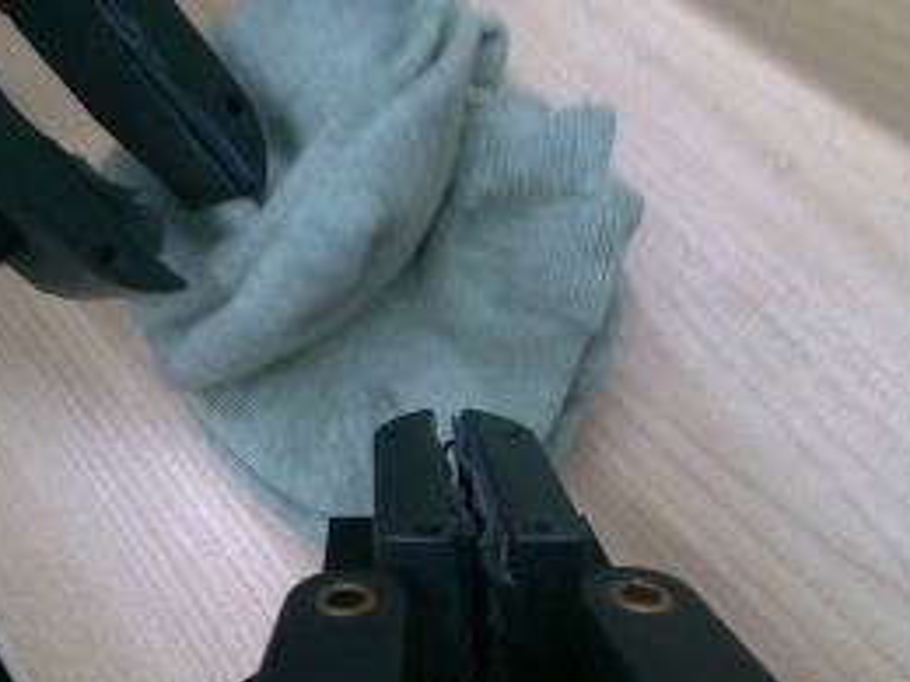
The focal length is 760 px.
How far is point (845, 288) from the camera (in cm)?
12.1
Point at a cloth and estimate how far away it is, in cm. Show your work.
Pixel: (404, 292)
Edge pixels: (137, 320), (608, 151)
Span in the image = √((608 − 137)² + (320 − 151)²) = 500 px
Real span ≈ 7.3 cm
Distance = focal length × real span ÷ span in the image = 760 × 7.3 ÷ 500 = 11.1 cm
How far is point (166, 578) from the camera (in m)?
0.133
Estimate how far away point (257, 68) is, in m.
0.119
